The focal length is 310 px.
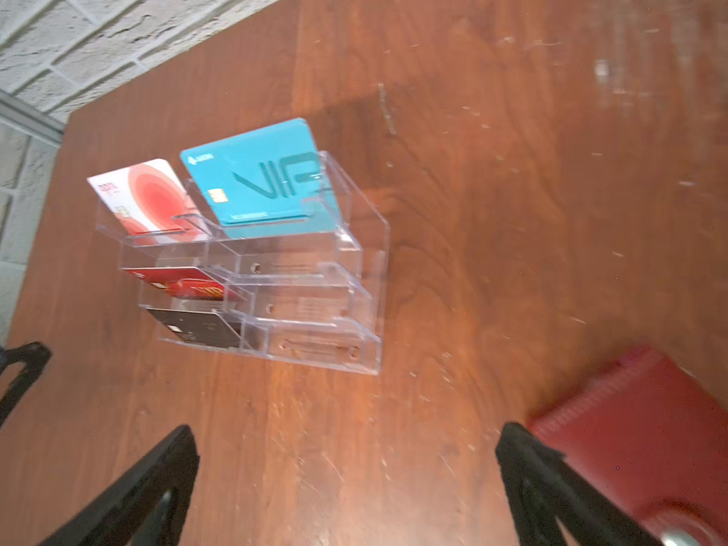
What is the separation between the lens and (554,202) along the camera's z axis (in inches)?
7.75

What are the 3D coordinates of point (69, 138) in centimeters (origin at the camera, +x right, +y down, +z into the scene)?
(-52.2, -22.4, 50.8)

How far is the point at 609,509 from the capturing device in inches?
2.60

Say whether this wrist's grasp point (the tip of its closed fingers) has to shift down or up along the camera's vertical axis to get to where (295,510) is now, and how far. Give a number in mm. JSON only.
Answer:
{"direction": "down", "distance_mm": 108}

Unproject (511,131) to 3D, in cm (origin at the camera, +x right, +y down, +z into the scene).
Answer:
(10.1, -9.1, 21.6)

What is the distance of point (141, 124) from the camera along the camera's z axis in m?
0.417

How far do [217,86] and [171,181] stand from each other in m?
0.246

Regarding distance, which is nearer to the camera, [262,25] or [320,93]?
[320,93]

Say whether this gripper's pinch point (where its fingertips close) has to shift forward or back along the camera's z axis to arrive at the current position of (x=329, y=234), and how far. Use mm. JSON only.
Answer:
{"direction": "forward", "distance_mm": 82}

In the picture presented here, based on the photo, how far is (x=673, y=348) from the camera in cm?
16.4

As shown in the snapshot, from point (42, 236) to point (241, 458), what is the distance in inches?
20.45

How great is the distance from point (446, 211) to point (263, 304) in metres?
0.149

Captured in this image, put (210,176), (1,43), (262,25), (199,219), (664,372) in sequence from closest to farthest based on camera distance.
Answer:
(664,372)
(210,176)
(199,219)
(262,25)
(1,43)

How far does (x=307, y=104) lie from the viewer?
0.973 ft

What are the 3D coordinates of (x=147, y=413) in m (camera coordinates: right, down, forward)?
(-0.214, 0.130, 0.294)

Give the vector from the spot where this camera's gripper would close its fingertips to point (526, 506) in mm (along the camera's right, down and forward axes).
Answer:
(51, 11, -7)

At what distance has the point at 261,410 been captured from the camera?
0.244 meters

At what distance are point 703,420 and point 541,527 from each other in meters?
0.109

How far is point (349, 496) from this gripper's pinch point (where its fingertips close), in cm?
14.3

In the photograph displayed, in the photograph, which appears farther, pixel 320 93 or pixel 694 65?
pixel 320 93

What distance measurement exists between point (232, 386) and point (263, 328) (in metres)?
0.058

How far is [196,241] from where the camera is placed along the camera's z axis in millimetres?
213

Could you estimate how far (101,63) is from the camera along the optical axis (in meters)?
0.438

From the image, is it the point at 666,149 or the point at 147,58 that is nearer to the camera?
the point at 666,149

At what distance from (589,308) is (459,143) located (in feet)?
0.429

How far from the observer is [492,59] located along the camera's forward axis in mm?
232

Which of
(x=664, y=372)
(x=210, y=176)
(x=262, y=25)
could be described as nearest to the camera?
(x=664, y=372)
